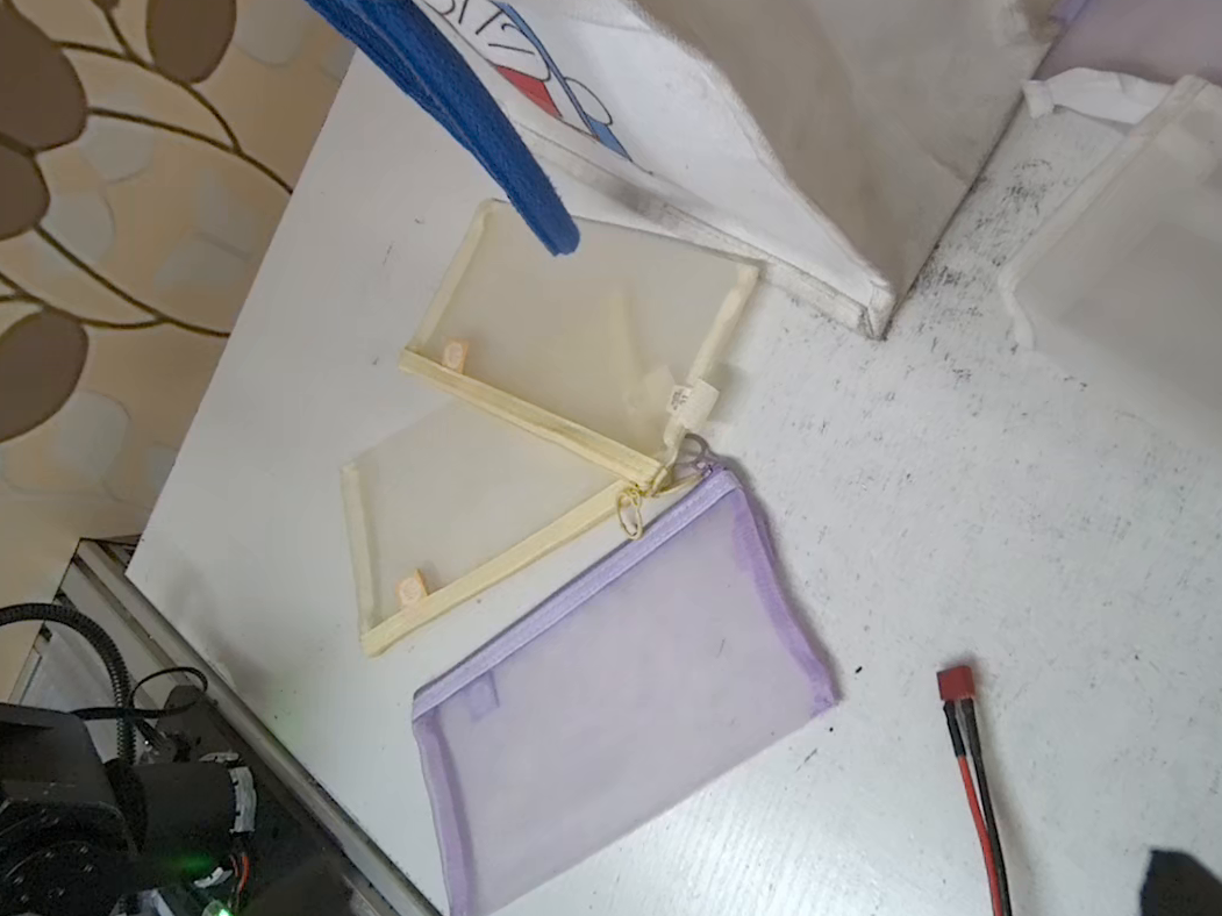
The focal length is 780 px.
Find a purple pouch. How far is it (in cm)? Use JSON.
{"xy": [660, 671], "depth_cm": 37.2}
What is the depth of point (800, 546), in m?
0.357
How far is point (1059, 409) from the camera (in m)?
0.317
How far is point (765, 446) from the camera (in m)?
0.375
